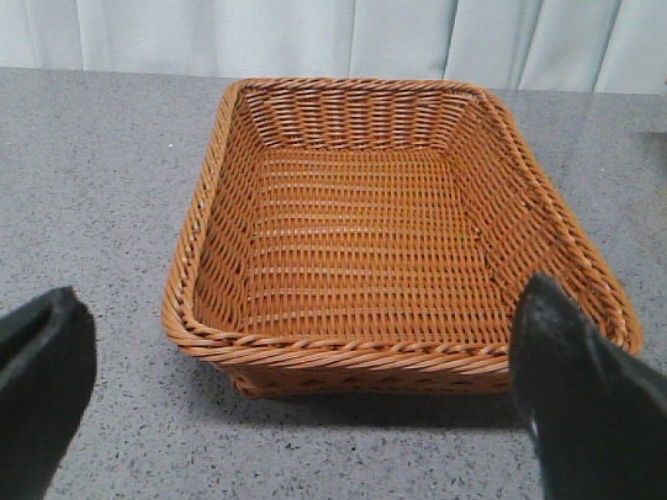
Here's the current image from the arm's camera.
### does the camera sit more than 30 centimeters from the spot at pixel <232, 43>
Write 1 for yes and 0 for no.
1

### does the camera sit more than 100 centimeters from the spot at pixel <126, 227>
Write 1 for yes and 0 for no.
0

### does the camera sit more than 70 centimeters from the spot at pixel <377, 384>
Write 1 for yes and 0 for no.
0

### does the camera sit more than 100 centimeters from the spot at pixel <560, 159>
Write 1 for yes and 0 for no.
0

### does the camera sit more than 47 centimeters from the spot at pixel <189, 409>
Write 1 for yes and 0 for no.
0

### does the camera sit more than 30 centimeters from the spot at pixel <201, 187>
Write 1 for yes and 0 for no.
1

